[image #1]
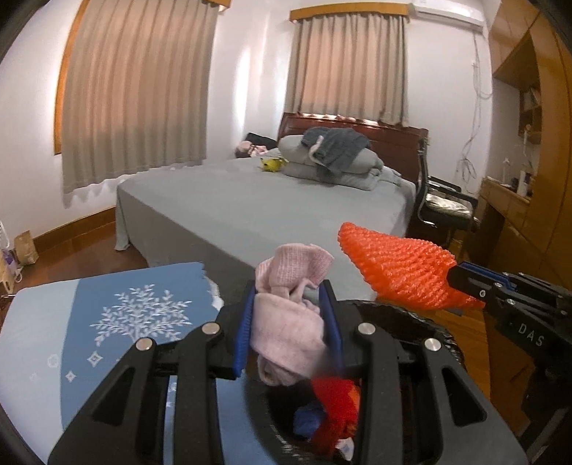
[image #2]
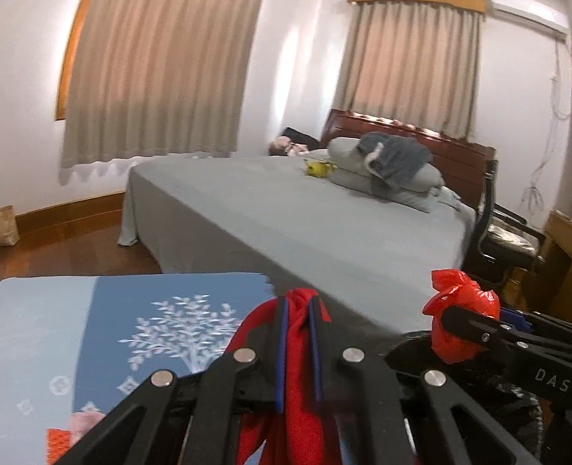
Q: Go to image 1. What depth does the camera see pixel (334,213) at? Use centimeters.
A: About 95.5 cm.
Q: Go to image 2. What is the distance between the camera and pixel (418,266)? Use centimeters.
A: About 73.0 cm.
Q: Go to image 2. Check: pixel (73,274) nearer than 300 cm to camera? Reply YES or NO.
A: YES.
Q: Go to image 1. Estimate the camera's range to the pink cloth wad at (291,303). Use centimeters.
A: About 9.3 cm.
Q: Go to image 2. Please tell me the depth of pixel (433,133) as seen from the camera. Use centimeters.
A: About 207.4 cm.
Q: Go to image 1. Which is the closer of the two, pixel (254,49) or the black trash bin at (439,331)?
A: The black trash bin at (439,331).
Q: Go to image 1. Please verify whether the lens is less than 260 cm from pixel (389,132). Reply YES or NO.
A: YES.
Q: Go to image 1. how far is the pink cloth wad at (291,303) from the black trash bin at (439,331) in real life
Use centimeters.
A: About 35.8 cm.
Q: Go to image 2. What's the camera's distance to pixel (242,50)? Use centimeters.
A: About 206.0 cm.
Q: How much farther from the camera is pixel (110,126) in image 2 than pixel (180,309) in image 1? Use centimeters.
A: 116.9 cm.
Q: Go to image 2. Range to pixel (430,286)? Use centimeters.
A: About 62.3 cm.
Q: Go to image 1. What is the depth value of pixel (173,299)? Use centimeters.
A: About 37.3 cm.
